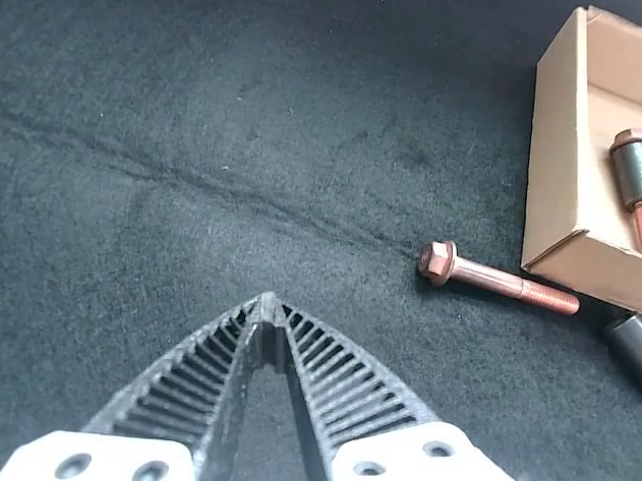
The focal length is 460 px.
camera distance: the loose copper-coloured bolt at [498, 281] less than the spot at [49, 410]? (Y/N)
N
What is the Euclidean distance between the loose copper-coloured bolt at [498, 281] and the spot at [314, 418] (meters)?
The distance is about 0.135 meters.
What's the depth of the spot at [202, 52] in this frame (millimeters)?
About 225 millimeters.
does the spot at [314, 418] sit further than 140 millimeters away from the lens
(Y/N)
N
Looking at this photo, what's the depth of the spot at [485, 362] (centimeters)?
Around 18.9 centimeters.
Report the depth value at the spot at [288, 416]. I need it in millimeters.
Somewhere near 163 millimeters.
